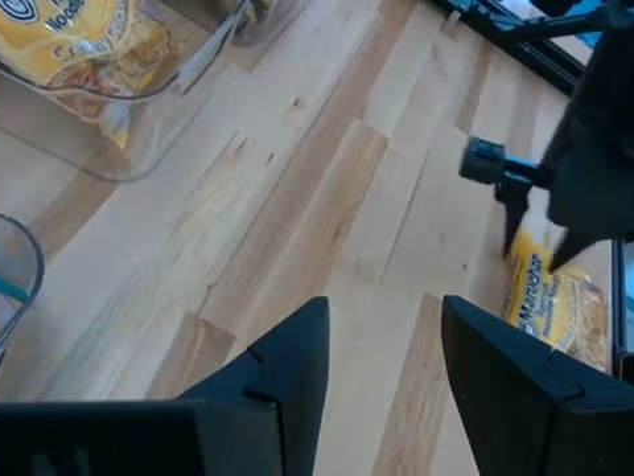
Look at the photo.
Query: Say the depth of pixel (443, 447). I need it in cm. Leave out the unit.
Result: 33.0
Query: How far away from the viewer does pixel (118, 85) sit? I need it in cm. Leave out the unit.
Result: 32.5
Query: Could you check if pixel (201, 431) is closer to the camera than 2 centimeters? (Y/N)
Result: N
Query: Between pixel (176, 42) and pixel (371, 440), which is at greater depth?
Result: pixel (176, 42)
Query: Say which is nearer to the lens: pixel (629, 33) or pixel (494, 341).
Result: pixel (494, 341)
